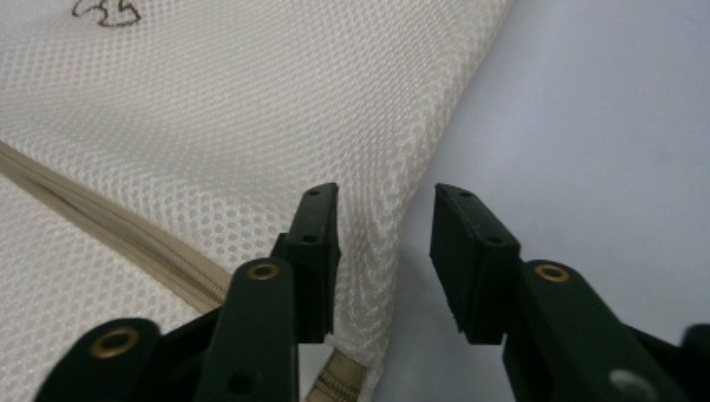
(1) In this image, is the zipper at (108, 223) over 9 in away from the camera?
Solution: No.
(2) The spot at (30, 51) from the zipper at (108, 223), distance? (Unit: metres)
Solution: 0.122 m.
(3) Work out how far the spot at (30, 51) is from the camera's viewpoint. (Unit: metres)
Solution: 0.170 m.
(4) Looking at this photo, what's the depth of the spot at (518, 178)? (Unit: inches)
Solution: 5.1 in.
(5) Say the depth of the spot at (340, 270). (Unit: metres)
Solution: 0.098 m.
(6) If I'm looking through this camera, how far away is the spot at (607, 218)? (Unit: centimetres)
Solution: 12.1 cm.
